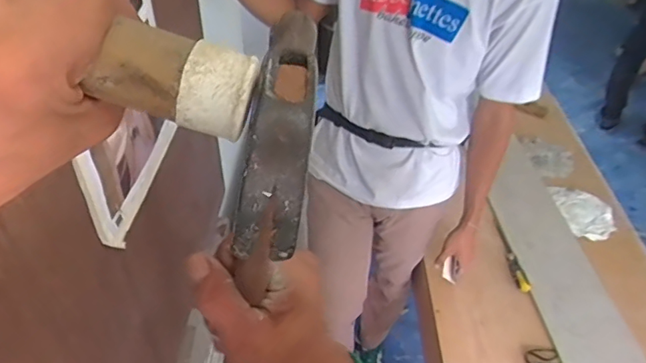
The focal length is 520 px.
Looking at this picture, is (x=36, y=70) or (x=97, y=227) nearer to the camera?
(x=36, y=70)

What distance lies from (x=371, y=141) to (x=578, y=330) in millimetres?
660

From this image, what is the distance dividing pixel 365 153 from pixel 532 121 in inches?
44.00

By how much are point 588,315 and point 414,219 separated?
47.8 cm

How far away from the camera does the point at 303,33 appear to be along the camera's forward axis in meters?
0.226

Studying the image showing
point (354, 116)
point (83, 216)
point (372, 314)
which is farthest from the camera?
point (372, 314)

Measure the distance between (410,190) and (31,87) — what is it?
3.369 feet

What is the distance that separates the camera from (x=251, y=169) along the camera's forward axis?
191 millimetres

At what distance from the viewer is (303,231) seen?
1255 mm

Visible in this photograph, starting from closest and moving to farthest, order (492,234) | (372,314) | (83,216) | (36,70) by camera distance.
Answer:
1. (36,70)
2. (83,216)
3. (492,234)
4. (372,314)

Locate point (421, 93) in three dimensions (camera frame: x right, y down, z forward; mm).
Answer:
(192, -172, 1009)

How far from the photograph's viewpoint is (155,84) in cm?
18.5

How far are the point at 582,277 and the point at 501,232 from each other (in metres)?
0.229

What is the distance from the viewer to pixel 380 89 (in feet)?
3.361

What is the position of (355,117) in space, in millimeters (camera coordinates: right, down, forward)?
(69, -137, 1111)

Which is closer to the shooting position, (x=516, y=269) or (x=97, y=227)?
(x=97, y=227)

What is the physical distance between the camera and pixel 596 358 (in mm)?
1150

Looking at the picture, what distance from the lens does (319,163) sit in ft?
3.932

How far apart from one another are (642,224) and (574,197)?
3.821 feet

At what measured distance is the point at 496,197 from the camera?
1.514 meters

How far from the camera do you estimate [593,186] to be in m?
1.660

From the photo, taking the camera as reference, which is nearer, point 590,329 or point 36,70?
point 36,70

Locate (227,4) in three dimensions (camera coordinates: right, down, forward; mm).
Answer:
(-187, -346, 1012)
